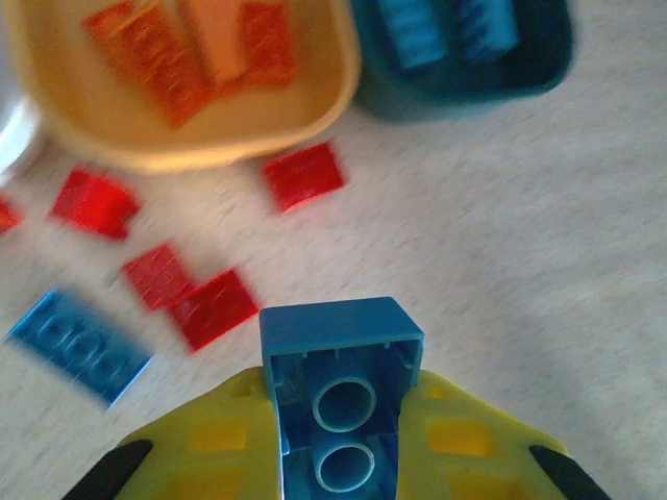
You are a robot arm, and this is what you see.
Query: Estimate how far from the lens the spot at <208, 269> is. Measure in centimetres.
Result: 25.6 centimetres
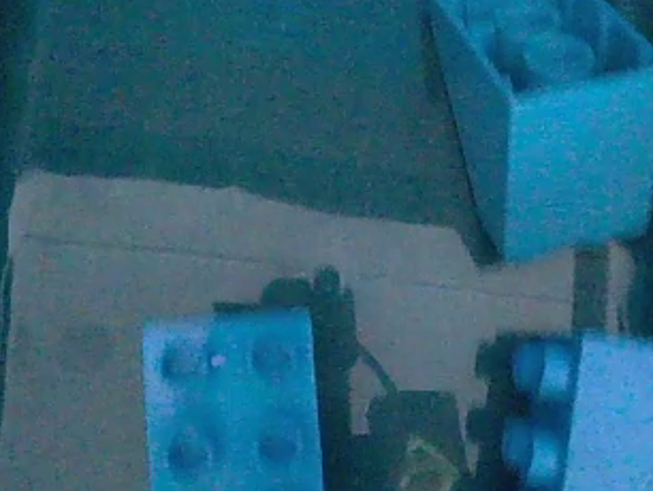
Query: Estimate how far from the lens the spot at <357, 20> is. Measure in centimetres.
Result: 18.3 centimetres
